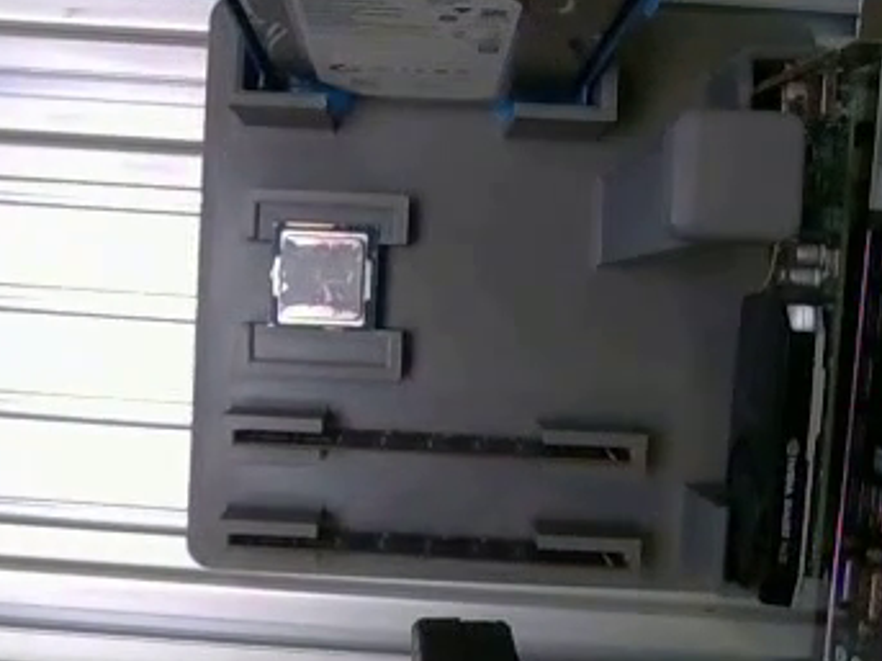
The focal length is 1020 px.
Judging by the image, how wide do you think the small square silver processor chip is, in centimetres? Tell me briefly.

Maybe 3.4 cm.

